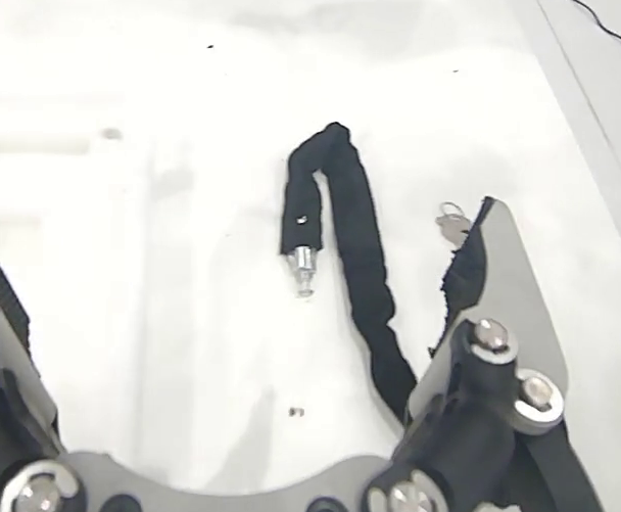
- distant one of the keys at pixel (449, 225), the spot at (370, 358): the keys at pixel (449, 225)
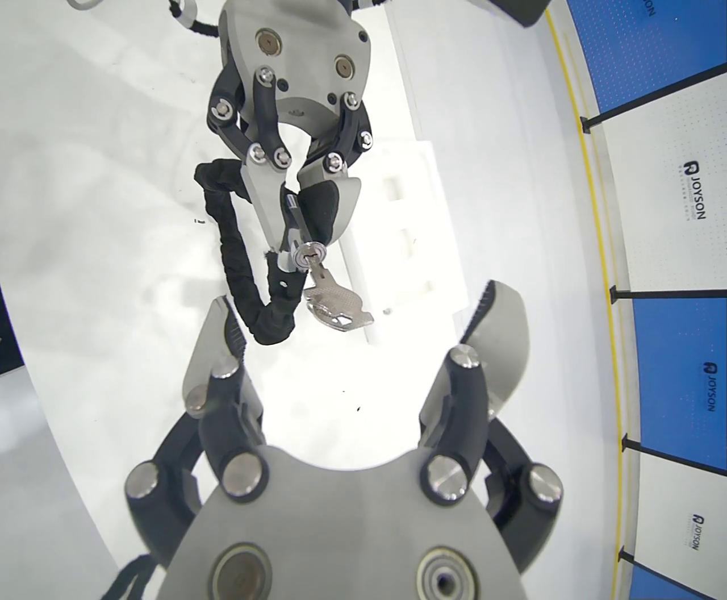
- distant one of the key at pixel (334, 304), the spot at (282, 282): the spot at (282, 282)
